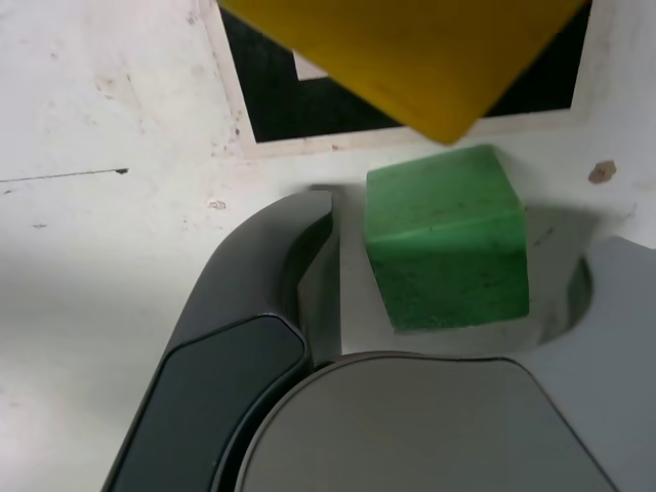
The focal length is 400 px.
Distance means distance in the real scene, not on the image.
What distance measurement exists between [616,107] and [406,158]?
0.200 feet

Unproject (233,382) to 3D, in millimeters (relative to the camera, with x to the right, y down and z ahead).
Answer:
(-15, 22, 65)

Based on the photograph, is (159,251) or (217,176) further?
(159,251)

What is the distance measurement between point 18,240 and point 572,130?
0.214 metres

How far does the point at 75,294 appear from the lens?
0.188 m

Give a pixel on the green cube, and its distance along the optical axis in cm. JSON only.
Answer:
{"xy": [448, 238], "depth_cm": 10.2}

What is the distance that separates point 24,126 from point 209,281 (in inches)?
4.15

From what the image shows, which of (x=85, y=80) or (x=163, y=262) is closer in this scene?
(x=85, y=80)

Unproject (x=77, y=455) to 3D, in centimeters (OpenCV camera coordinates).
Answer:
(-19.1, 16.2, 30.6)

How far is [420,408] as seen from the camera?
5.6 centimetres

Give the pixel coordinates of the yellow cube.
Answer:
[410,51]

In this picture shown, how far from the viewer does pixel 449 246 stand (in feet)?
0.340

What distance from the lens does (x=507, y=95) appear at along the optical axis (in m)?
0.116

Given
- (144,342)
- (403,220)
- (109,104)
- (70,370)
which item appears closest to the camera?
(403,220)

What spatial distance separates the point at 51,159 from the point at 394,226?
12.5 centimetres

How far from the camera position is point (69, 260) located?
17.4 cm

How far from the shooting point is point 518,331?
0.578 ft

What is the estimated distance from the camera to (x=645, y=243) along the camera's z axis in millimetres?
142

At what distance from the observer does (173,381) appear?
6.6 cm
